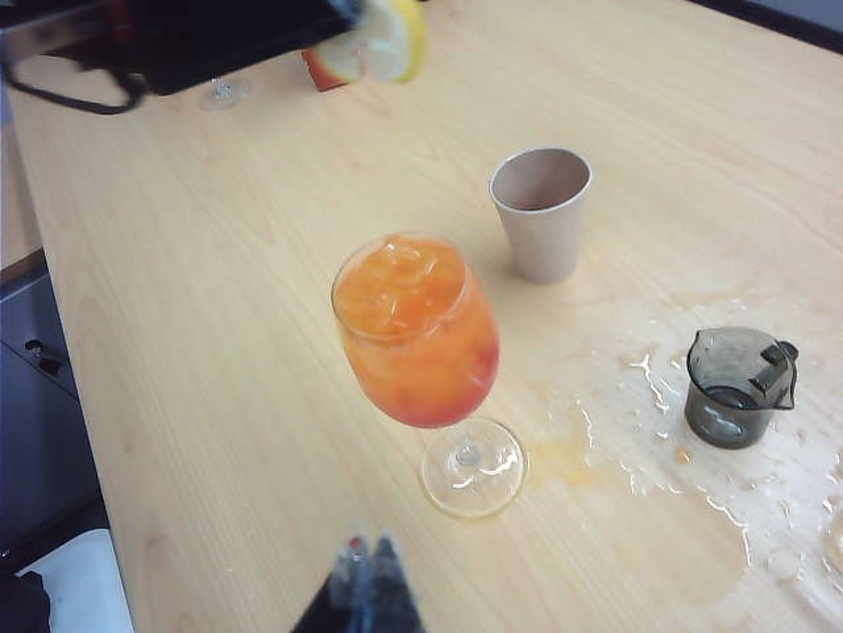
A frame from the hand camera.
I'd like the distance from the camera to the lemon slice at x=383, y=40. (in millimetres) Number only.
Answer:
229
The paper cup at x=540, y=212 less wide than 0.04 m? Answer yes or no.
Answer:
no
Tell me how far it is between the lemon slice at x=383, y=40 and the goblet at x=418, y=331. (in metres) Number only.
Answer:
0.115
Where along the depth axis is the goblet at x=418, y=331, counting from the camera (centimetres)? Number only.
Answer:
25.4
